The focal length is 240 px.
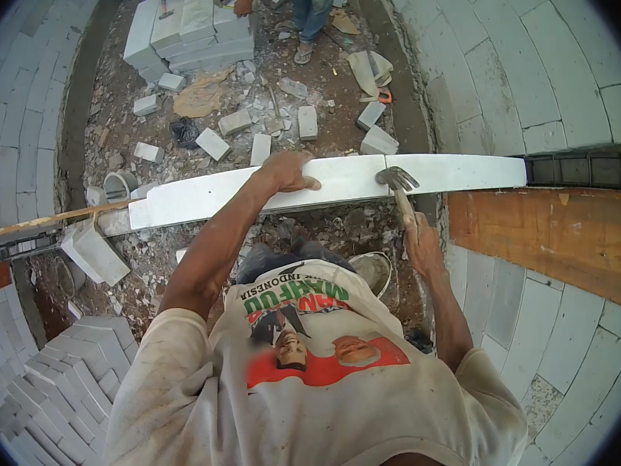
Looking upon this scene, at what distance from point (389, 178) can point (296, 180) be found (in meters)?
0.188

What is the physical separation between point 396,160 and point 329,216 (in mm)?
864

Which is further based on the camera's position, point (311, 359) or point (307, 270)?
point (307, 270)

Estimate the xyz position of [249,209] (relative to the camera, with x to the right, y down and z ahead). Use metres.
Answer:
(-0.094, -0.036, 0.365)

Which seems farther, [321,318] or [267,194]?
[267,194]

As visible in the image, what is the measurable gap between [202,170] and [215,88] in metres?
0.554

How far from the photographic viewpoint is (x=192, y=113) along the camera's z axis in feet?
4.205

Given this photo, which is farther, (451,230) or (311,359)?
(451,230)

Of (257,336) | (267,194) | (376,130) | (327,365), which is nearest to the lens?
(327,365)

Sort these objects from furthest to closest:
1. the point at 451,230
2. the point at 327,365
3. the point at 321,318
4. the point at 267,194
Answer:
the point at 451,230, the point at 267,194, the point at 321,318, the point at 327,365

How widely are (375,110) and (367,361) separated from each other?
147.0cm

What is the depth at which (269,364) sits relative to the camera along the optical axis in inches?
8.82

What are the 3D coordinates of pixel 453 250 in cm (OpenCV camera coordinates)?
(78.1, 9.5, 113.7)

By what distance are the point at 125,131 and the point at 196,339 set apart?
1.793 metres

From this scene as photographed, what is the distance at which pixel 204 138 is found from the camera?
121.1 cm

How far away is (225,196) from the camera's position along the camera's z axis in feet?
1.682

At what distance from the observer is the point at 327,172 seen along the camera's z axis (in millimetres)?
521

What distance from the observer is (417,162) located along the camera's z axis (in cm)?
53.5

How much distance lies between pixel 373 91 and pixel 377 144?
0.399m

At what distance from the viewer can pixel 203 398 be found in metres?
0.147

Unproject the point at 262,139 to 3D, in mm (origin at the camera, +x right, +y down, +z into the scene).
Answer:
(-277, -542, 1296)

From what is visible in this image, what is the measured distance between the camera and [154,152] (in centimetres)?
116.8

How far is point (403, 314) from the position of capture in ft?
4.604
